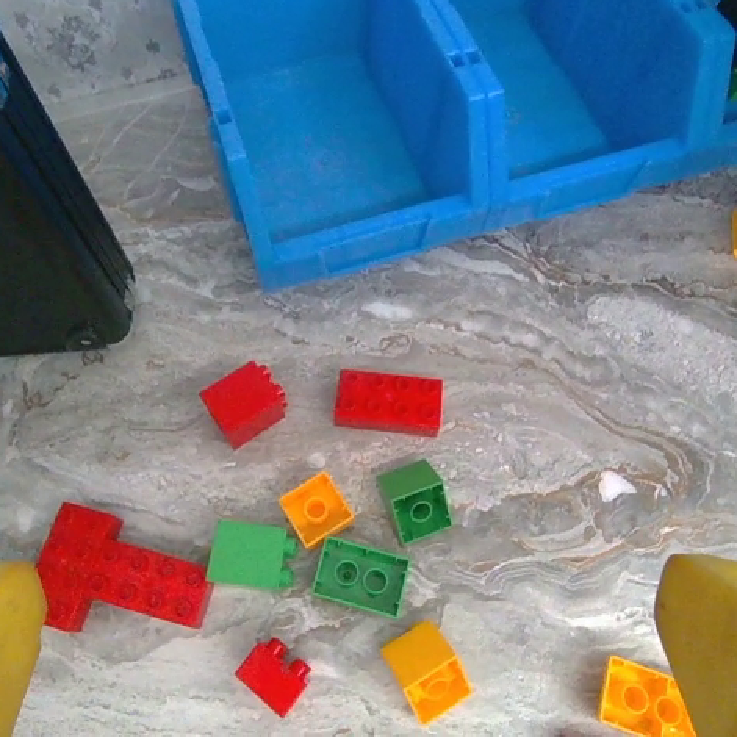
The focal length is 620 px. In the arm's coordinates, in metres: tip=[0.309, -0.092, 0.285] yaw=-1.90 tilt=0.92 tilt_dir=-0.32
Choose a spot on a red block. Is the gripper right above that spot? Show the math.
Red block: at (276, 681)
Going straight down, the gripper lands at: (353, 651)
Error right in the picture ≈ -0.038 m
Error up in the picture ≈ -0.015 m
Picture right, in the arm's axes = (cos(yaw), sin(yaw)) = (cos(-1.90), sin(-1.90)) = (-0.323, -0.946)
Picture up, in the arm's axes = (-sin(yaw), cos(yaw)) = (0.946, -0.323)
Move = error right · picture right + error up · picture up = -0.038 · (-0.323, -0.946) + (-0.015) · (0.946, -0.323) = (-0.002, 0.041) m
New position = tip + move = (0.309, -0.092) + (-0.002, 0.041) = (0.307, -0.051) m
Distance to move = √((-0.002)² + 0.041²) = 0.041 m
Lined up (within 0.02 m)? 0.041 ≥ 0.02, so no
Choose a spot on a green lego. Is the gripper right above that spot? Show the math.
Green lego: at (359, 576)
Going straight down, the gripper lands at: (353, 651)
Error right in the picture ≈ 0.004 m
Error up in the picture ≈ 0.036 m
Picture right, in the arm's axes = (cos(yaw), sin(yaw)) = (cos(-1.90), sin(-1.90)) = (-0.323, -0.946)
Picture up, in the arm's axes = (-sin(yaw), cos(yaw)) = (0.946, -0.323)
Move = error right · picture right + error up · picture up = 0.004 · (-0.323, -0.946) + 0.036 · (0.946, -0.323) = (0.033, -0.015) m
New position = tip + move = (0.309, -0.092) + (0.033, -0.015) = (0.342, -0.107) m
Distance to move = √(0.033² + (-0.015)²) = 0.036 m
Lined up (within 0.02 m)? 0.036 ≥ 0.02, so no
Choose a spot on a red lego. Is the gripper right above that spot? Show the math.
Red lego: at (85, 565)
Going straight down, the gripper lands at: (353, 651)
Error right in the picture ≈ -0.147 m
Error up in the picture ≈ 0.041 m
Picture right, in the arm's axes = (cos(yaw), sin(yaw)) = (cos(-1.90), sin(-1.90)) = (-0.323, -0.946)
Picture up, in the arm's axes = (-sin(yaw), cos(yaw)) = (0.946, -0.323)
Move = error right · picture right + error up · picture up = -0.147 · (-0.323, -0.946) + 0.041 · (0.946, -0.323) = (0.086, 0.126) m
New position = tip + move = (0.309, -0.092) + (0.086, 0.126) = (0.395, 0.034) m
Distance to move = √(0.086² + 0.126²) = 0.153 m
Lined up (within 0.02 m)? 0.153 ≥ 0.02, so no
